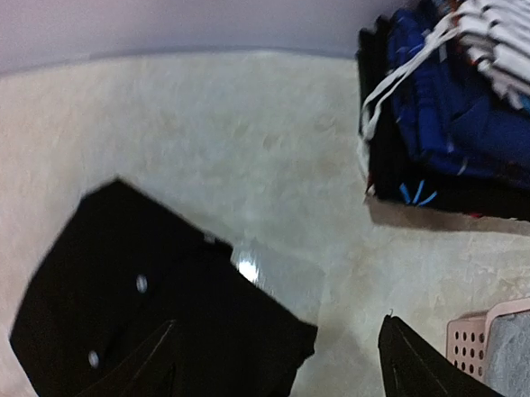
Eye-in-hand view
jaw tip to the black-and-white striped garment at column 503, row 28 distance - 9.0 inches
